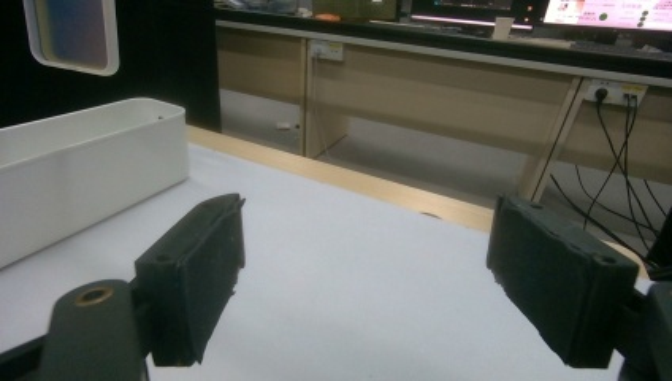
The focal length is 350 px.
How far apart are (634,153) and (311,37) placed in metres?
1.439

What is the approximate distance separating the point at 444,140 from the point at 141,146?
7.858ft

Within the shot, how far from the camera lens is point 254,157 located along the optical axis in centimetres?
59.6

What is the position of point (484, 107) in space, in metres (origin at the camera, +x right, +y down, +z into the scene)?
(0.663, -0.370, 1.533)

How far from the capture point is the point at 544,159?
151.1 cm

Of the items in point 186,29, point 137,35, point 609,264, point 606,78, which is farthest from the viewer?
point 606,78

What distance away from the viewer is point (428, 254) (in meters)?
0.366

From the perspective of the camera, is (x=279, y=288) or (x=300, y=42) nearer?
(x=279, y=288)

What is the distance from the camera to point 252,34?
1.822 m

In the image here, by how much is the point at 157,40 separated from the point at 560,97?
149.6 cm

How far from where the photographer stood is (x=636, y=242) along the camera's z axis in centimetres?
153.8

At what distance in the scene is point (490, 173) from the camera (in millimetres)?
2107

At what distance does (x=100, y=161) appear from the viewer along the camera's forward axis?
1.163ft

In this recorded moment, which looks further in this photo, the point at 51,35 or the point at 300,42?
the point at 300,42

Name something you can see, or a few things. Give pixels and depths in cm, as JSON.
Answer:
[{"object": "tray", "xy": [87, 170], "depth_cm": 34.6}]

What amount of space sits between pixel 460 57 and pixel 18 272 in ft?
4.853

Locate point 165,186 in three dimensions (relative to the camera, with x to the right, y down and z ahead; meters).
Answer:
(-0.216, -0.005, 0.437)

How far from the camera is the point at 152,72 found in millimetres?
1050
